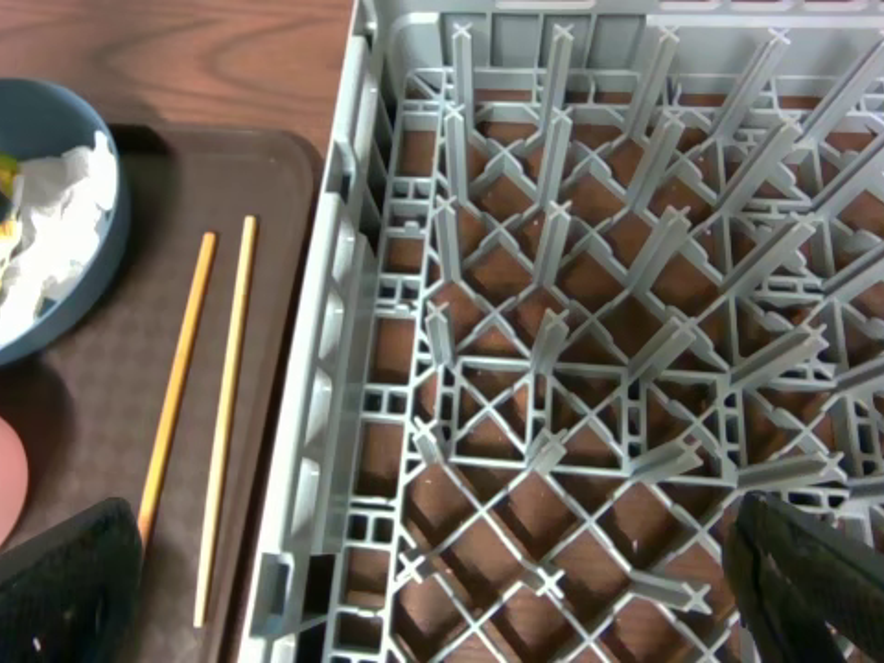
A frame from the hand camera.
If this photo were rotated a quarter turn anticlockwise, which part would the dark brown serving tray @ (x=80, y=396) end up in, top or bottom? bottom
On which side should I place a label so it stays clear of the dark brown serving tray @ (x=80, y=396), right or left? right
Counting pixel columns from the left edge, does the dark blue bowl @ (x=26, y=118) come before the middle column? yes
